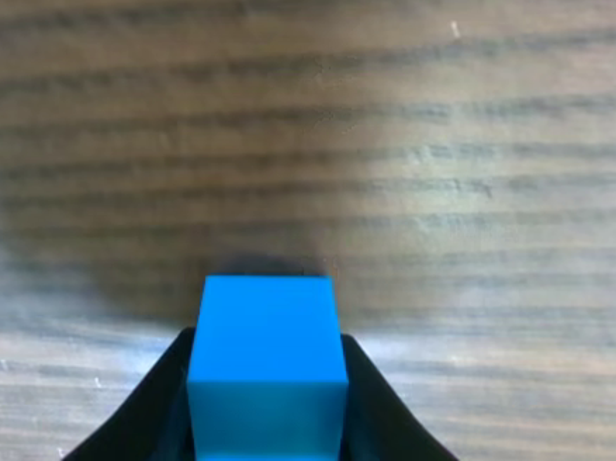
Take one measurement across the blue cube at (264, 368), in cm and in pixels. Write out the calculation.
Actual span ≈ 2.6 cm
Opposite edges: (190, 368), (345, 368)
Span in pixels = 345 - 190 = 155 px
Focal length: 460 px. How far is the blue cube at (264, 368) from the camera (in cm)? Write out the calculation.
Depth = focal length · actual span / span in pixels = 460 · 2.6 / 155 = 7.7 cm
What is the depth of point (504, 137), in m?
0.084
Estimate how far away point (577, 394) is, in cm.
11.9
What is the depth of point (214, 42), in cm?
7.6
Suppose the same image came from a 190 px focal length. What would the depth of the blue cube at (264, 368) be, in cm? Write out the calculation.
Depth = focal length · actual span / span in pixels = 190 · 2.6 / 155 = 3.2 cm
